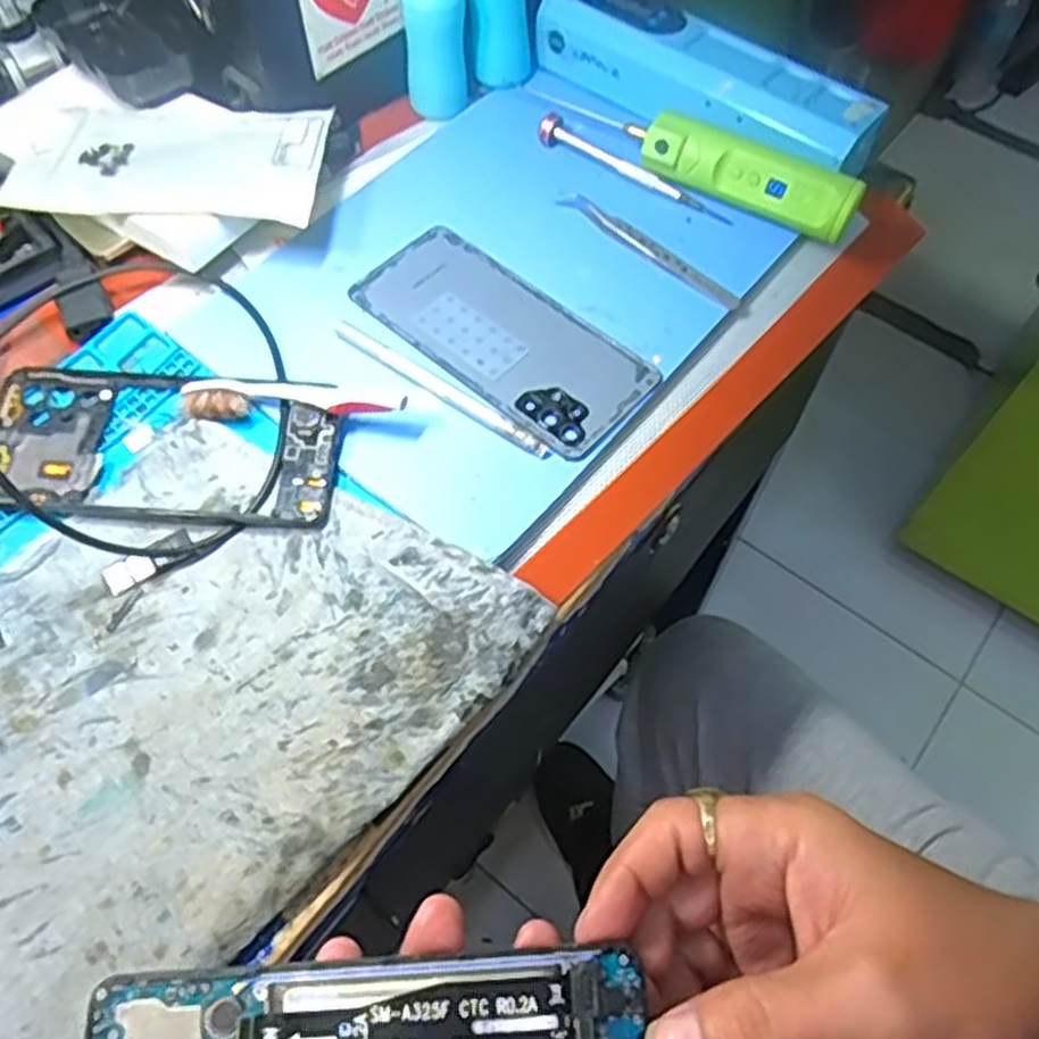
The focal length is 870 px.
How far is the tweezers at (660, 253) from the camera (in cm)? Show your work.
Edge pixels: (567, 197), (738, 306)
Physical span across the view ≈ 10.8 cm
Apparent span = sqrt((738 - 567)^2 + (306 - 197)^2) = 203 px
Depth = focal length * physical span / apparent span = 870 * 10.8 / 203 = 46.3 cm
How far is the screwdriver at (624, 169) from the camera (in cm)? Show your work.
Edge pixels: (546, 115), (728, 225)
Physical span across the view ≈ 11.9 cm
Apparent span = sqrt((728 - 546)^2 + (225 - 115)^2) = 213 px
Depth = focal length * physical span / apparent span = 870 * 11.9 / 213 = 48.6 cm
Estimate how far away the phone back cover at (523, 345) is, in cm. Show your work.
Edge pixels: (391, 257), (623, 421)
Physical span across the view ≈ 14.3 cm
Apparent span = sqrt((623 - 391)^2 + (421 - 257)^2) = 284 px
Depth = focal length * physical span / apparent span = 870 * 14.3 / 284 = 43.8 cm
